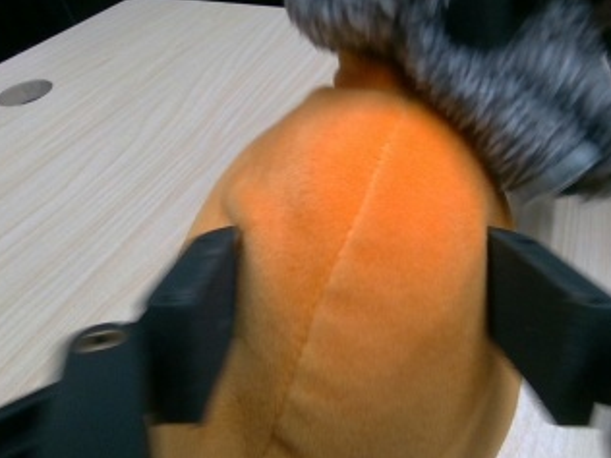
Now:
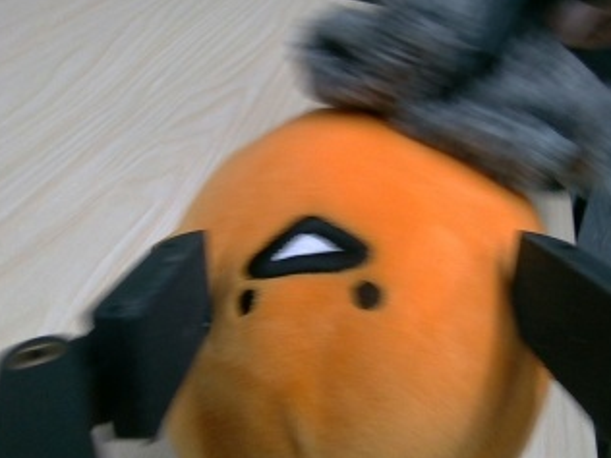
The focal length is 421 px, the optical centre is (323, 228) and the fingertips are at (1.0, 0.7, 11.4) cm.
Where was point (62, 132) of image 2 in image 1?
[152, 177]
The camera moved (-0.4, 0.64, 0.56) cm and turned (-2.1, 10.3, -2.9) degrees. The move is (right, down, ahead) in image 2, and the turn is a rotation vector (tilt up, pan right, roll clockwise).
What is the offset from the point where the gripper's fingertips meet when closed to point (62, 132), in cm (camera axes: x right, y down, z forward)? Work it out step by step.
Match in image 1: (152, 177)
Lens distortion: small, but the parallax is too slight for a reliable depth
Estimated depth ≈ 25.7 cm
Right of the camera = (x − centre x) × depth / focal length = (62 − 323) × 25.7 / 421 = -15.9 cm
Down from the camera = (y − centre y) × depth / focal length = (132 − 228) × 25.7 / 421 = -5.9 cm
From the fingertips = (right, down, depth) − fingertips = (-15.9, -5.9, 25.7) − (1.0, 0.7, 11.4) = (-16.9, -6.6, 14.3) cm
Between the fingers? no
